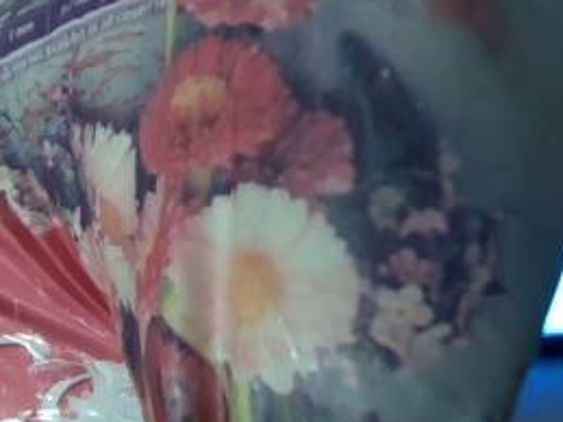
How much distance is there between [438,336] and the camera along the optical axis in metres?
0.058

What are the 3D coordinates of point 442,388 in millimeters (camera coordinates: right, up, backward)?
(13, -14, -58)

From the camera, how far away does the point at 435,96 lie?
0.062 m

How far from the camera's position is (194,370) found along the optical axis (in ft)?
0.209

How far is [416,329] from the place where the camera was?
0.058 meters

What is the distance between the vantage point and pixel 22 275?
99mm

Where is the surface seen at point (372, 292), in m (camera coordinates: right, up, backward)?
(0.008, -0.007, -0.059)

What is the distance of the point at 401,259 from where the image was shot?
59 mm

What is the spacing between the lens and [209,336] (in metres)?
0.064

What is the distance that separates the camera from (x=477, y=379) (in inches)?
2.31

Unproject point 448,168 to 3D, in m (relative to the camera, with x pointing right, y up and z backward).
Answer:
(0.014, 0.004, -0.060)

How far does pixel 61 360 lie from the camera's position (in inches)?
4.01
